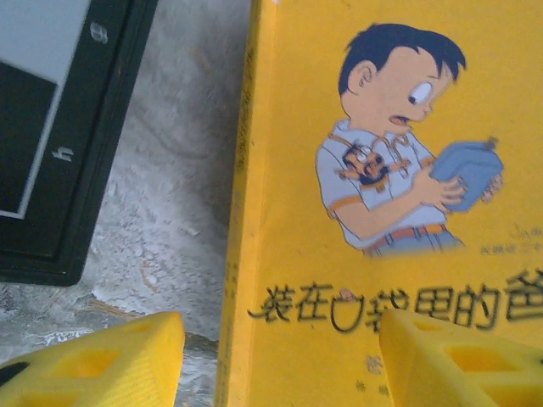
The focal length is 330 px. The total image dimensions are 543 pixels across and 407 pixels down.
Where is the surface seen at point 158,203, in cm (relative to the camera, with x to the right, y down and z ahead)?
(-5.2, 0.0, 15.5)

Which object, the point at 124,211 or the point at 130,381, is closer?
the point at 130,381

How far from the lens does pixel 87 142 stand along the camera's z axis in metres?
0.101

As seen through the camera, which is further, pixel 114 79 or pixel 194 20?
pixel 194 20

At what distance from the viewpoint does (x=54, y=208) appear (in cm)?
9.6

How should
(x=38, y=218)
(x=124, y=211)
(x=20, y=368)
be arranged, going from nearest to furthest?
(x=20, y=368) → (x=38, y=218) → (x=124, y=211)

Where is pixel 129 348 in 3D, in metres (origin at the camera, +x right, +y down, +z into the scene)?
(-0.029, 0.031, 0.069)

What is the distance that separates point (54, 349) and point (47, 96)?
0.069m

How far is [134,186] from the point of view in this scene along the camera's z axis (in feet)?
0.485

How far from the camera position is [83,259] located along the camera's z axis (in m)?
0.100

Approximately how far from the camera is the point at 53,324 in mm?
130

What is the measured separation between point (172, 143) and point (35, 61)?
0.070 meters

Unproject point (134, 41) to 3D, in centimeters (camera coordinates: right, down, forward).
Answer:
(-4.5, -5.3, 10.9)

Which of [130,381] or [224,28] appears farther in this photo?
[224,28]

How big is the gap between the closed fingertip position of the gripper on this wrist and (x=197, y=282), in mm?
84

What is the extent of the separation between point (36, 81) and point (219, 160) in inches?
3.57

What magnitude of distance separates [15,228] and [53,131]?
0.096 ft

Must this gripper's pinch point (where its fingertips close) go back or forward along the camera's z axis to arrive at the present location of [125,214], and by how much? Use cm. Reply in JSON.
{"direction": "forward", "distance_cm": 5.3}

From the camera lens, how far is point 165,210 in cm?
15.7

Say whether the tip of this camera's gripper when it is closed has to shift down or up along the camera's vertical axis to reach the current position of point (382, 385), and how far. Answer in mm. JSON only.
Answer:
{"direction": "down", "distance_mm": 25}

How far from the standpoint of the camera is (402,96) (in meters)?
0.121

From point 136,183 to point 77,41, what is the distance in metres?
0.064

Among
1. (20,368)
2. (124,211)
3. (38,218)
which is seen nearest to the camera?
(20,368)

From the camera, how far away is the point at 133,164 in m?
0.147

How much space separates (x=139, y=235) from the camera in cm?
15.0

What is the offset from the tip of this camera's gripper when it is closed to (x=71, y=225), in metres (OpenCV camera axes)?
(-0.061, -0.028, 0.006)
